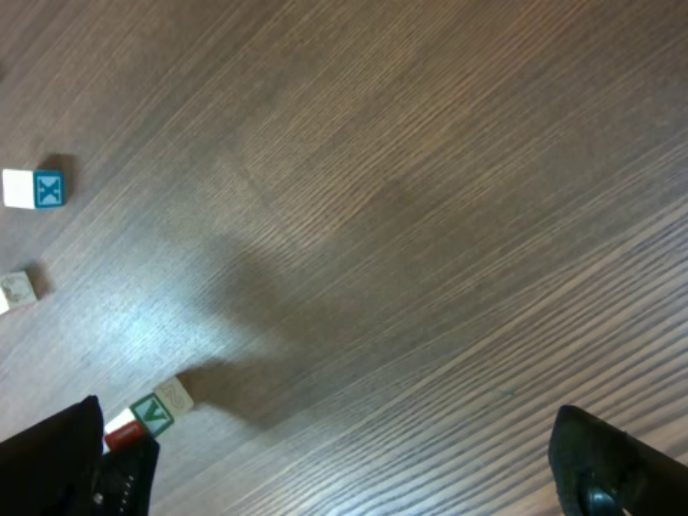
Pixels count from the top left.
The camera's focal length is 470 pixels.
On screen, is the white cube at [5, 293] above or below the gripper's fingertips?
In the photo, the white cube at [5, 293] is above the gripper's fingertips.

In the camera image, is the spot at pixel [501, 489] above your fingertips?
No.

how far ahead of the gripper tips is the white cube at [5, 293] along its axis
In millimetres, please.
Approx. 267mm.

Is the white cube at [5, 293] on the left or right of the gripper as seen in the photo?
Hmm, left.

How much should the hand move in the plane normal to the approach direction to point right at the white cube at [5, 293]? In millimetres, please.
Move the gripper 273mm left and 118mm down.

